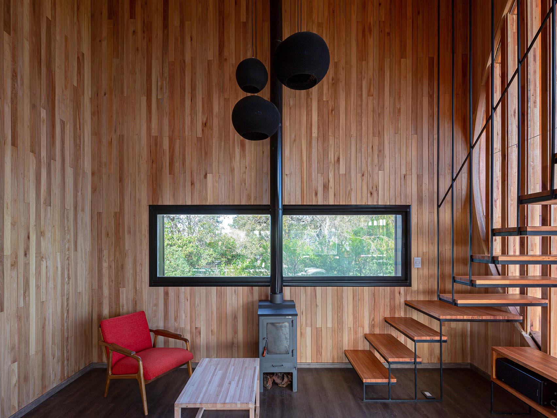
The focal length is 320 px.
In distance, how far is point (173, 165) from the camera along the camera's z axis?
3751mm

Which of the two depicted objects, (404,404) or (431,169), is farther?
(431,169)

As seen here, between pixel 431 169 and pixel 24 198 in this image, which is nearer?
pixel 24 198

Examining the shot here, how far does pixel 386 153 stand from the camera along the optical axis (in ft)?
12.6

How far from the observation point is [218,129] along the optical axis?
3771 mm

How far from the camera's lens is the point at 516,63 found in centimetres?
329

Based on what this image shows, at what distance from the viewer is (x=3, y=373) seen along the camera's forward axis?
2491mm

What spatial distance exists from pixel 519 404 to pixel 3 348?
4.43 meters

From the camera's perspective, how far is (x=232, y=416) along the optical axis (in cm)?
273

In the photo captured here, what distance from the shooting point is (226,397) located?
7.32ft

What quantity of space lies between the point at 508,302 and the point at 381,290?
4.07 ft

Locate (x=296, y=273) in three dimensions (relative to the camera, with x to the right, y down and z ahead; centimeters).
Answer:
(21, 76, 384)

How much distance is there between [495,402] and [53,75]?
17.0 feet

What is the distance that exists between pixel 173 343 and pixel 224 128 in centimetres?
256

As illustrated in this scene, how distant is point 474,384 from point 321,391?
1596 millimetres

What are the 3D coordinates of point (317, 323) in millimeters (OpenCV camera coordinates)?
(448, 1320, 3750)

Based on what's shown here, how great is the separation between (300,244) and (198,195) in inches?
52.6

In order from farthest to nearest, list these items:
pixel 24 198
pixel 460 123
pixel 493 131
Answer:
pixel 460 123 > pixel 493 131 > pixel 24 198

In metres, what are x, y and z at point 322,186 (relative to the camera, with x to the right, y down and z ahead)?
(0.51, -0.26, 3.80)

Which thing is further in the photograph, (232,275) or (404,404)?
(232,275)

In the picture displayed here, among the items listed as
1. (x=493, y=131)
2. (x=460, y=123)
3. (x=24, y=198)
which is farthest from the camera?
(x=460, y=123)

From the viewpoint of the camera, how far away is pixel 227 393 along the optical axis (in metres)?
2.28

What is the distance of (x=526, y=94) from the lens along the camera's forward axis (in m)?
3.12
